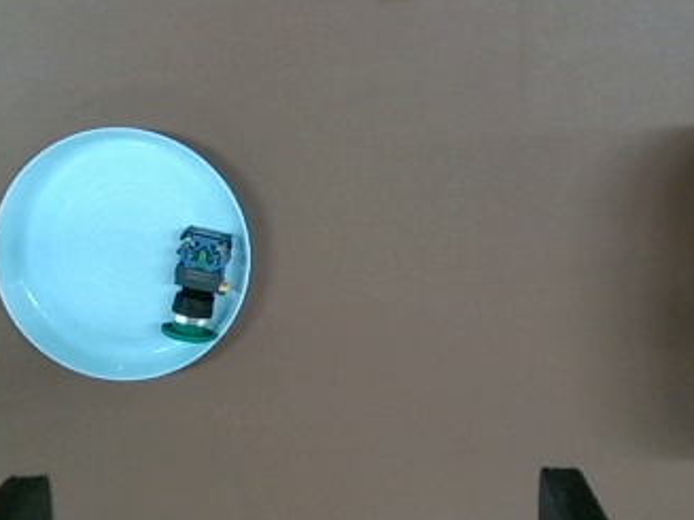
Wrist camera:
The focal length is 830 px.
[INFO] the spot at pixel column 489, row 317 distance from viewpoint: 62.1 centimeters
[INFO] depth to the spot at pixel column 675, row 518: 65.4 centimeters
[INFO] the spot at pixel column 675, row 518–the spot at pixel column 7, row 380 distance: 52.2 centimeters
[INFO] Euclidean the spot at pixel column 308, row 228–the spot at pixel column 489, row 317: 15.0 centimeters
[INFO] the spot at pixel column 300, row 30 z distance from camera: 57.8 centimeters
